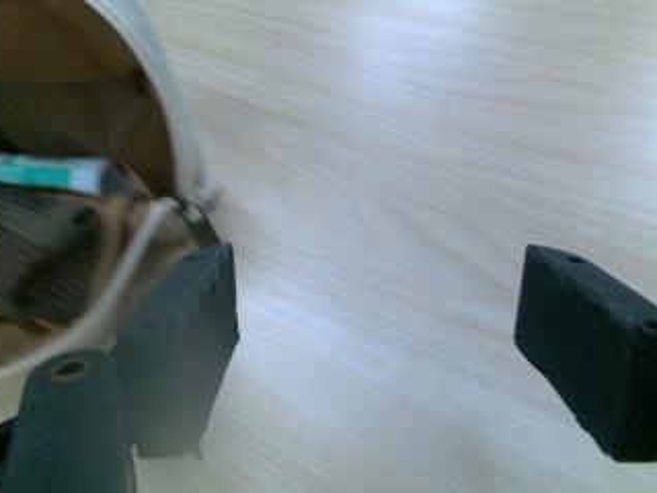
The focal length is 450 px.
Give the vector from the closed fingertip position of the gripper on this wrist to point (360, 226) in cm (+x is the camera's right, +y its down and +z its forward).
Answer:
(0.3, -1.5, 8.7)

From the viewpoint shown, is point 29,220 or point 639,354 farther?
point 29,220

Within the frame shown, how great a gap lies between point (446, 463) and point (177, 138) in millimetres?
153

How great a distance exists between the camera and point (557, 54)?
24.7 centimetres

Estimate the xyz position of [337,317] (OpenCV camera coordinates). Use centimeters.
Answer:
(0.4, 2.8, 17.5)

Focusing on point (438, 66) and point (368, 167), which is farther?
point (438, 66)

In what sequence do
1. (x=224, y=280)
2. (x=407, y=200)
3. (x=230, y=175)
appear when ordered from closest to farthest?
(x=224, y=280) < (x=407, y=200) < (x=230, y=175)

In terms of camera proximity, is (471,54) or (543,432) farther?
(471,54)

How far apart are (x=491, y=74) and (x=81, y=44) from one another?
200mm

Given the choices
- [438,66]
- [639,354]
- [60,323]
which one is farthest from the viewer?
[438,66]

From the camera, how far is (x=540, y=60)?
0.246 meters

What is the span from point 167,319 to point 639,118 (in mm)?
238

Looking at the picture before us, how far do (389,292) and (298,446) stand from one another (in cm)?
6.6

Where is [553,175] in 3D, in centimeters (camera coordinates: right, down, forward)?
(10.2, -3.2, 20.0)

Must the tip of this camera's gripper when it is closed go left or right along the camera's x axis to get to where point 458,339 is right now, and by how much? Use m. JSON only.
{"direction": "right", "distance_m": 0.037}

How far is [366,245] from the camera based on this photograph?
19.3 cm

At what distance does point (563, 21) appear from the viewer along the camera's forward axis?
0.264 metres

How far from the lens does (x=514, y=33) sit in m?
0.263

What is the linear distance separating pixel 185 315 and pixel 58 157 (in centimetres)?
18.7

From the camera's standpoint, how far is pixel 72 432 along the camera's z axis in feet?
0.170

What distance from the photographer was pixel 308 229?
202 mm

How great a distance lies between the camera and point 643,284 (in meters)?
0.165

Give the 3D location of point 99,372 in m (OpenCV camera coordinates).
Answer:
(-0.032, 0.017, 0.062)

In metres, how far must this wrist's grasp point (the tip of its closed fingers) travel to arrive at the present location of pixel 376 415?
0.065

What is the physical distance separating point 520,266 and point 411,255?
43 mm

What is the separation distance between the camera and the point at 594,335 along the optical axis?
7.5 centimetres

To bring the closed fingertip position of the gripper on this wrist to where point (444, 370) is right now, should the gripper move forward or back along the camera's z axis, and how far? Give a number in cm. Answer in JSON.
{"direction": "forward", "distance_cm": 4.6}
